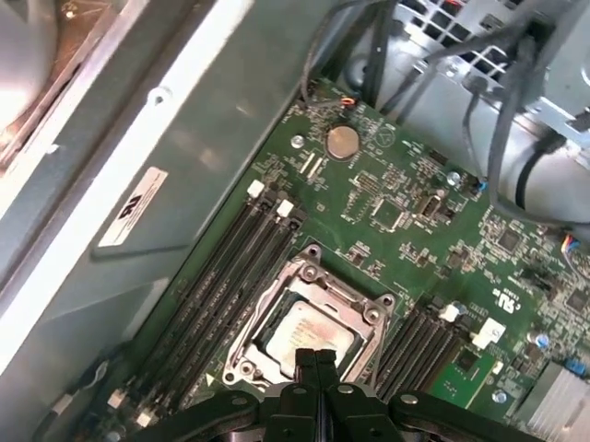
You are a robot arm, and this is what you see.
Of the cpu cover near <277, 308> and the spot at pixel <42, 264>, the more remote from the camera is the cpu cover near <277, 308>.
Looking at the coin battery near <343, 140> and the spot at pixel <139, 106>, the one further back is the coin battery near <343, 140>.
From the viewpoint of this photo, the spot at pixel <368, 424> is 8.9 cm away.
